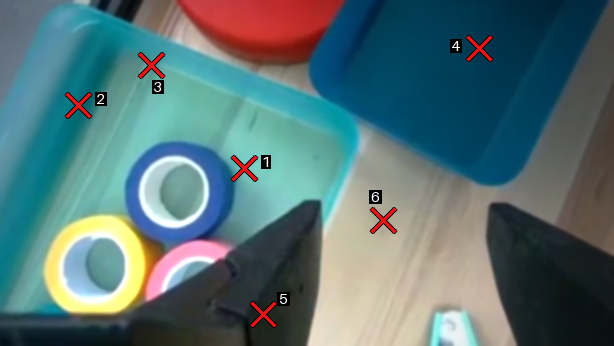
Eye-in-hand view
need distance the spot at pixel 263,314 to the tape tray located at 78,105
29.6 cm or so.

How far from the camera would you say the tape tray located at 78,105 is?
Approximately 31.8 cm.

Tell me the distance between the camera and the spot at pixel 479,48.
About 29.8 cm.

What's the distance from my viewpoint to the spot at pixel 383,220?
About 30.1 cm.

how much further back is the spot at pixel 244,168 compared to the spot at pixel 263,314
It's 24.8 cm farther away.

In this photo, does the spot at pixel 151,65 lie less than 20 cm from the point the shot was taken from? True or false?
false

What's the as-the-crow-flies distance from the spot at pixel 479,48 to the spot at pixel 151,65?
Best guess: 22.5 cm.

